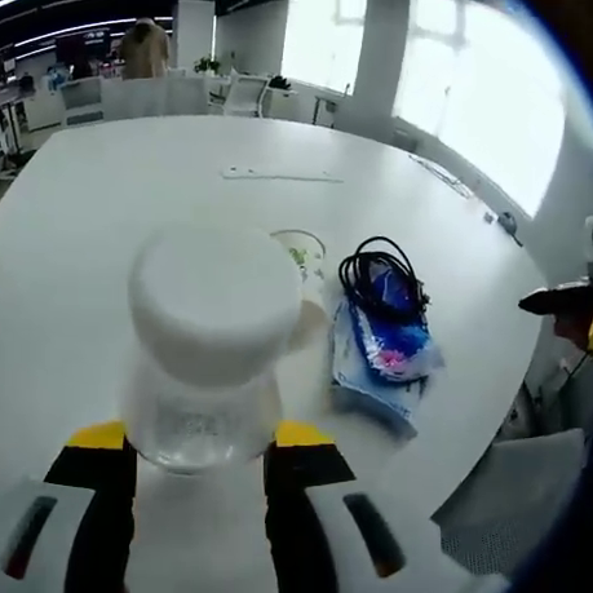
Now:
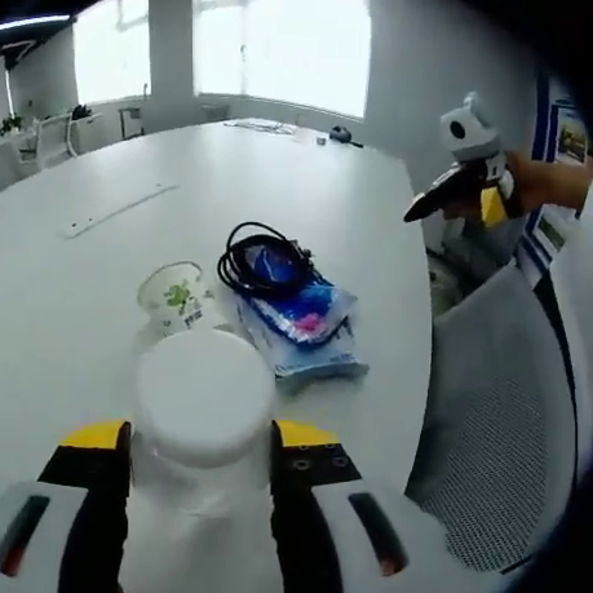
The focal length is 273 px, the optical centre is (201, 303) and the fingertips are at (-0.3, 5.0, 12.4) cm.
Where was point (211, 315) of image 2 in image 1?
[312, 290]
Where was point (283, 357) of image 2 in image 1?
[352, 371]
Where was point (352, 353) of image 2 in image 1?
[411, 412]
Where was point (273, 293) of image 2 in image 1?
[376, 312]
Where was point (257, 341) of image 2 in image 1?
[338, 345]
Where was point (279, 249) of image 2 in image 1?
[403, 281]
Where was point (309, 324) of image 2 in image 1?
[390, 358]
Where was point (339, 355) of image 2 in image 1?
[399, 405]
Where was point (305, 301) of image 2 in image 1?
[400, 337]
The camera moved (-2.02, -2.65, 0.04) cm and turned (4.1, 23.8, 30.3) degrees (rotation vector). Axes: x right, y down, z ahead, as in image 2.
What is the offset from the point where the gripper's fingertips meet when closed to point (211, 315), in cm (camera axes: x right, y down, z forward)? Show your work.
Match in image 1: (312, 290)
Lens distortion: too large to triangulate
Estimated depth ≈ 23.2 cm
Right of the camera = (x − centre x) × depth ÷ focal length = (211 − 201) × 23.2 ÷ 273 = 0.8 cm
Down from the camera = (y − centre y) × depth ÷ focal length = (315 − 303) × 23.2 ÷ 273 = 1.0 cm
Offset = (right, down, depth) − fingertips = (0.8, 1.0, 23.2) − (-0.3, 5.0, 12.4) = (1.1, -4.0, 10.8) cm
Is that point where the fingertips would close? no
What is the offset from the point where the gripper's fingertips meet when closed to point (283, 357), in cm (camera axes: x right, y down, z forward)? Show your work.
Match in image 1: (352, 371)
Lens distortion: too large to triangulate
Estimated depth ≈ 24.8 cm
Right of the camera ≈ 7.9 cm
Down from the camera ≈ 5.1 cm
Offset = (right, down, depth) − fingertips = (7.9, 5.1, 24.8) − (-0.3, 5.0, 12.4) = (8.2, 0.1, 12.4) cm
Is that point where the fingertips would close? no
